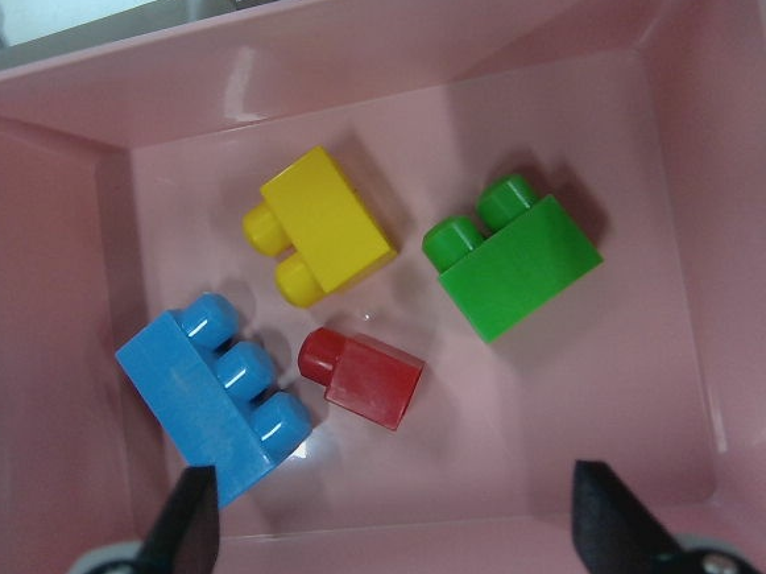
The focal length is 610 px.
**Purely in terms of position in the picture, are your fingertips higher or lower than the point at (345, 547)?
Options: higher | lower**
higher

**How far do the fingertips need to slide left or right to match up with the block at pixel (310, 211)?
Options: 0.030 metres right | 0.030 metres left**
0.030 metres left

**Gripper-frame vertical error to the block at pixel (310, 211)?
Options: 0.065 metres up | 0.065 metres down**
0.065 metres up

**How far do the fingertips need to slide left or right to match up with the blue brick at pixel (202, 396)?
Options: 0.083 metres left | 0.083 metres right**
0.083 metres left

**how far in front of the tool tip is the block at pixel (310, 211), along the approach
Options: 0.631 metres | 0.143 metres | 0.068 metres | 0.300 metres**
0.143 metres

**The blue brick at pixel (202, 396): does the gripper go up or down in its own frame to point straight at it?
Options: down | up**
down

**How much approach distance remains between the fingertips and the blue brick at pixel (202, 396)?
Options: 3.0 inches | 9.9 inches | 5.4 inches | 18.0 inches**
5.4 inches

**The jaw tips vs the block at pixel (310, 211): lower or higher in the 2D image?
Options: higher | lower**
lower

